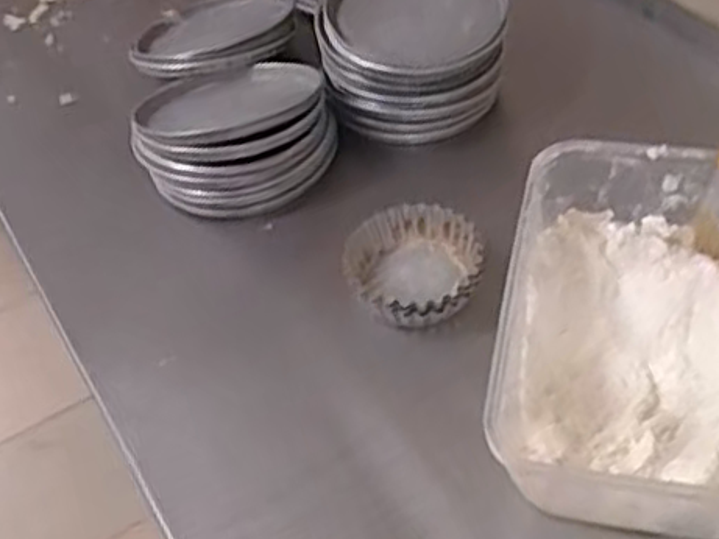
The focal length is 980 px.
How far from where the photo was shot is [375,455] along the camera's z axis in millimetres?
644

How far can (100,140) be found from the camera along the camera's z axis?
35.97 inches

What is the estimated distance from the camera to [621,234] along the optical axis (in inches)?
27.07

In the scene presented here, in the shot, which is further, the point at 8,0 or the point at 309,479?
the point at 8,0

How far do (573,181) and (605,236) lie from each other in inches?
1.88

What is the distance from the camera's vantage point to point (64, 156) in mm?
940

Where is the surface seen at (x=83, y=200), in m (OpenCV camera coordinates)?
(-0.256, -0.065, 0.922)

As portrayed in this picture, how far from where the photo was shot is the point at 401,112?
83.9cm

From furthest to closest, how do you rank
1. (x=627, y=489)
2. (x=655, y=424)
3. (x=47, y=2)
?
(x=47, y=2) → (x=655, y=424) → (x=627, y=489)

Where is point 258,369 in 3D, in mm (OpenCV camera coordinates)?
(-72, 72, 710)

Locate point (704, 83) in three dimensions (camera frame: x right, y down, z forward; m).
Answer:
(0.331, -0.179, 0.922)

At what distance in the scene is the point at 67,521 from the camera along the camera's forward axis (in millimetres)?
1656

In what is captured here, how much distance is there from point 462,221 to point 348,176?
0.15 metres

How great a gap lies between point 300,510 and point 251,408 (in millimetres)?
89

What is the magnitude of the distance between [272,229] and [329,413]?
7.81 inches

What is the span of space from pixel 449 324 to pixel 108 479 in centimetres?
111.2

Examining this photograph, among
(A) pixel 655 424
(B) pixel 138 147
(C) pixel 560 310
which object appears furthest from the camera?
(B) pixel 138 147

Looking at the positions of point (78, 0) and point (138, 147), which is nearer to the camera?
point (138, 147)

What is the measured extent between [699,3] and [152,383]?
0.58 meters

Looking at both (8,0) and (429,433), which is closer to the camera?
(429,433)

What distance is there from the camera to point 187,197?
2.668 ft

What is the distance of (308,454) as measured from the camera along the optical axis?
656mm

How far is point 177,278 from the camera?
0.82m
